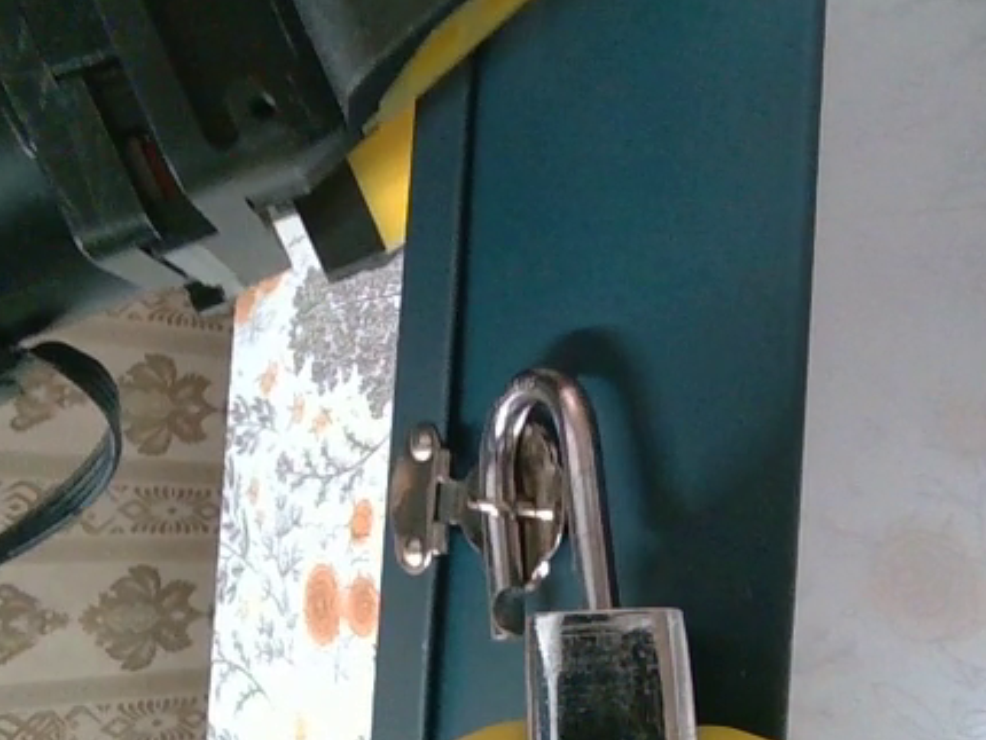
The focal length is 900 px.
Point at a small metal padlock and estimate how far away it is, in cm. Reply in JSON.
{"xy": [608, 674], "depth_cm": 7.7}
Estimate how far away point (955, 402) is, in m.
0.127
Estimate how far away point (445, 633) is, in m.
0.131
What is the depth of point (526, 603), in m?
0.114
